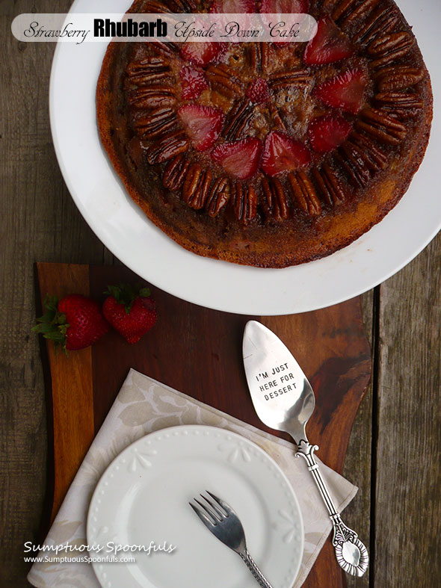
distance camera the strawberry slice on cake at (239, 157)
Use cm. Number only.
56.6

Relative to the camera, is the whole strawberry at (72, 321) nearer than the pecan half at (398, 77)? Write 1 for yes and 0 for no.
0

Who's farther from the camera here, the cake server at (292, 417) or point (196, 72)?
cake server at (292, 417)

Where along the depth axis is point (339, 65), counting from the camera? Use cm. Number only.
56.3

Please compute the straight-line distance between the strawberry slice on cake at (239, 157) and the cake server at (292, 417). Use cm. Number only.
23.9

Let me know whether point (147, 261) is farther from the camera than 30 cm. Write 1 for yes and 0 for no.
1

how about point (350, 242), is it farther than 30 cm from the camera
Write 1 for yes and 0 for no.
1

